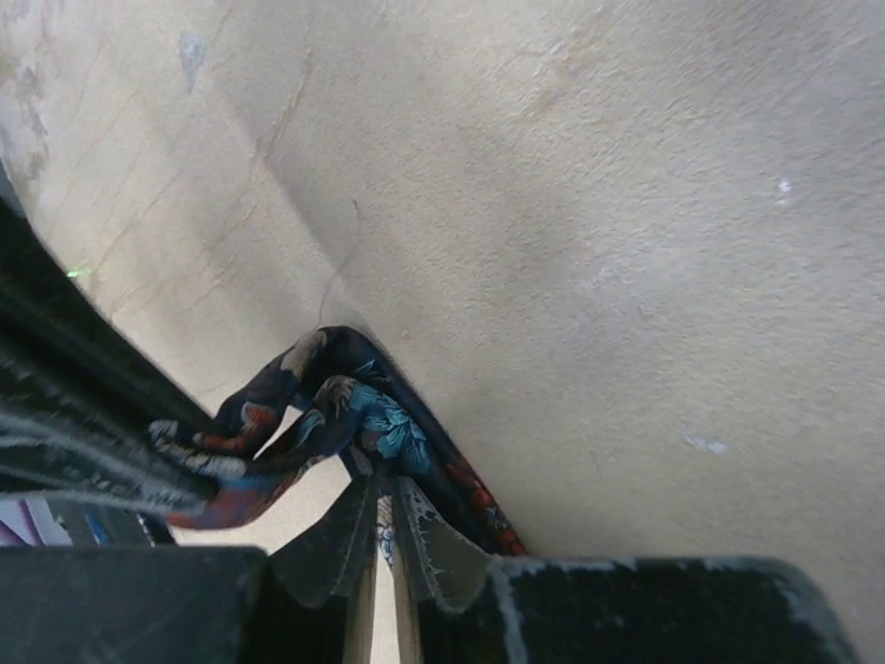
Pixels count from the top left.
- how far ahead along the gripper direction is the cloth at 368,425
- 0.013m
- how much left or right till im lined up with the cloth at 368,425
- left: 0.003m
